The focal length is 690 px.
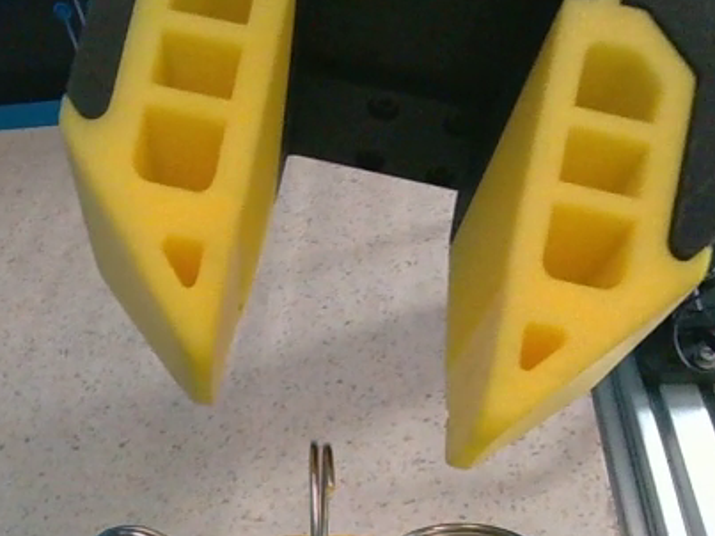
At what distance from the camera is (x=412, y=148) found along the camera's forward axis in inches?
5.90

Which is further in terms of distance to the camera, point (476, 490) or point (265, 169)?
point (476, 490)

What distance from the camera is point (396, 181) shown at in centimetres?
59.0

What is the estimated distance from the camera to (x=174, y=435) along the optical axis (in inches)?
16.67

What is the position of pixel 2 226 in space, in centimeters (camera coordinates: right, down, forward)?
(-31.9, -3.8, 60.2)

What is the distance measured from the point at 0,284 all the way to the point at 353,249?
0.290 meters

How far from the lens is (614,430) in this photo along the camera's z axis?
0.401 m

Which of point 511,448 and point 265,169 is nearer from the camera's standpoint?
point 265,169

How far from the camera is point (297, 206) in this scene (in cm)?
57.8

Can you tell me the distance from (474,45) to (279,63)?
49 mm

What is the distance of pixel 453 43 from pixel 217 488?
1.080ft

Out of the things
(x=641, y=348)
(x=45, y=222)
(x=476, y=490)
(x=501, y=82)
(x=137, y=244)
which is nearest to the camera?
(x=137, y=244)

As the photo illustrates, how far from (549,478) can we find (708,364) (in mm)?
120

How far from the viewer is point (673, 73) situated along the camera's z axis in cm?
9.6

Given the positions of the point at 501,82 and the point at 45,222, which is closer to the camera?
the point at 501,82

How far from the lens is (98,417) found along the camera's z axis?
439 mm

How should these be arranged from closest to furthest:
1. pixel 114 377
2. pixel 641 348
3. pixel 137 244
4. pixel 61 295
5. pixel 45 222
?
pixel 137 244
pixel 641 348
pixel 114 377
pixel 61 295
pixel 45 222

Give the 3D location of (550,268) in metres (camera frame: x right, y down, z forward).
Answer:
(0.027, 0.000, 0.099)

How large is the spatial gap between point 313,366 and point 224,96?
370mm

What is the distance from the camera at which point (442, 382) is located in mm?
436

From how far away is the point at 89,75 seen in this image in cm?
8.7

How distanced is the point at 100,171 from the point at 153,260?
13mm

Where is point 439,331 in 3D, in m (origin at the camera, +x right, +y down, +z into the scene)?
(0.054, 0.043, 0.467)
